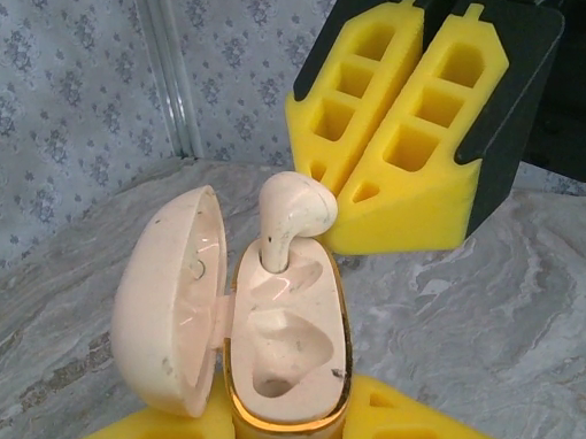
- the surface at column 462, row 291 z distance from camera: 45.2 centimeters
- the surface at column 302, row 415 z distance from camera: 6.7 centimeters
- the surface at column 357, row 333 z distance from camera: 41.2 centimeters
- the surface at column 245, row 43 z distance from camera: 72.5 centimeters
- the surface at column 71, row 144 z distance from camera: 64.5 centimeters
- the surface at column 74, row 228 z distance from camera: 61.4 centimeters
